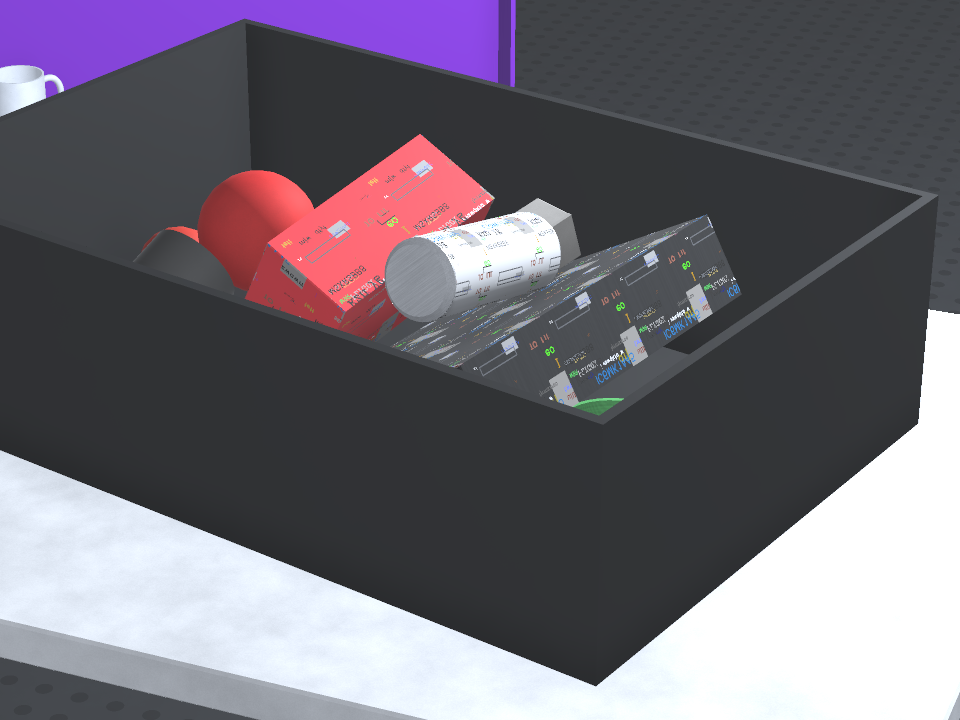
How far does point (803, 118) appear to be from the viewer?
405.6 centimetres

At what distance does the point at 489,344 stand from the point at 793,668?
26.0cm

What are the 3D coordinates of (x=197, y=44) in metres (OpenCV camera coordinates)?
(-0.215, -0.240, 1.950)

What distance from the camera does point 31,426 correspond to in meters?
1.693

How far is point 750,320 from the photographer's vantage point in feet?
4.964

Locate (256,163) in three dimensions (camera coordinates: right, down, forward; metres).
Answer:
(-0.178, -0.156, 2.039)

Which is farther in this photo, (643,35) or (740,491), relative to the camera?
(643,35)

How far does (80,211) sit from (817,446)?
59.6 cm

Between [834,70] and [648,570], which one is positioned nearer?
[648,570]

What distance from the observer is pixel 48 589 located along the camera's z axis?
61.70 inches

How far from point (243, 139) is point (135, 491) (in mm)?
456

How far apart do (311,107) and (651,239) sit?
1.310 ft

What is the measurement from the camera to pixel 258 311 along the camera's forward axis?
1.524 meters

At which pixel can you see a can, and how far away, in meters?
(471,266), 1.582 meters

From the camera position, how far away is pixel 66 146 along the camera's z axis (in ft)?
6.106

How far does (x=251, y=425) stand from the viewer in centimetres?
156.4

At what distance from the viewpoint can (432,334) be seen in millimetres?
1704

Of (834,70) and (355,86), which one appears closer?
(355,86)
